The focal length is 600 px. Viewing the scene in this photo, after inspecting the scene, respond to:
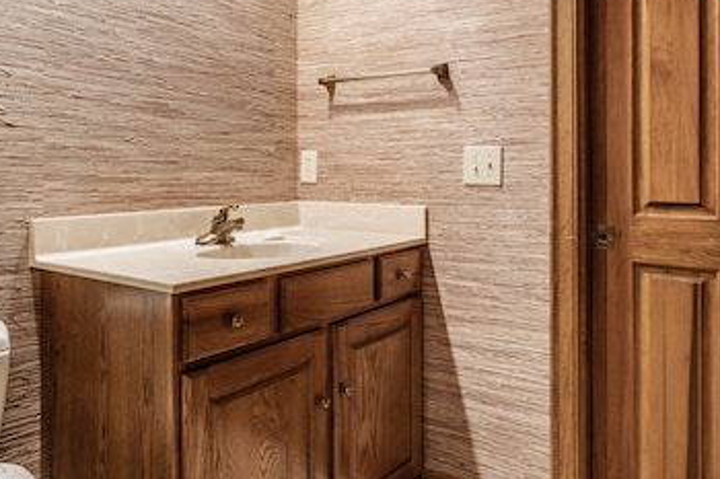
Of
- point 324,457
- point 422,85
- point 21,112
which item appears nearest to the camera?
point 21,112

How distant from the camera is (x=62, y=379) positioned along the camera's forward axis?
145cm

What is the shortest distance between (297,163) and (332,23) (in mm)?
547

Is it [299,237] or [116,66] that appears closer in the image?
[116,66]

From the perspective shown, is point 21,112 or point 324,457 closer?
point 21,112

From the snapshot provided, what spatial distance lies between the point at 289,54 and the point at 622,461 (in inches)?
67.6

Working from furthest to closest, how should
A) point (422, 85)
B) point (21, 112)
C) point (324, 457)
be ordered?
point (422, 85), point (324, 457), point (21, 112)

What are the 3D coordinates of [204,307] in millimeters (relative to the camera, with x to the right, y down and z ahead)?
(-333, 141, 1272)

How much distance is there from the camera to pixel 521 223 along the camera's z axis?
1.88m

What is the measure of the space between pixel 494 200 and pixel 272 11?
1057mm

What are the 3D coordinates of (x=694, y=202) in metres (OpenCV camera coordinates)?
(0.90, -0.11, 1.73)

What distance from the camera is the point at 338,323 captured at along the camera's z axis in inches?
66.6

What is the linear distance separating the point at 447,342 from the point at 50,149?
4.43 feet

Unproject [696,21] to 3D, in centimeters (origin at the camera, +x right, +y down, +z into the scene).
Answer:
(90, -59, 167)

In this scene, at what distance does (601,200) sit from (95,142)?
4.81 ft

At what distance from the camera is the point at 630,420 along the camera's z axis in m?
1.87

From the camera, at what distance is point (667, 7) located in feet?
5.59

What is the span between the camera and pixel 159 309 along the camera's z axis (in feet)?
4.02

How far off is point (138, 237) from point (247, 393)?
1.99 ft

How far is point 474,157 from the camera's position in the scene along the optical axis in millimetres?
1930

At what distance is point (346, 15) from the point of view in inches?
84.7

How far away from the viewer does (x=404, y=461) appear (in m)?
2.02
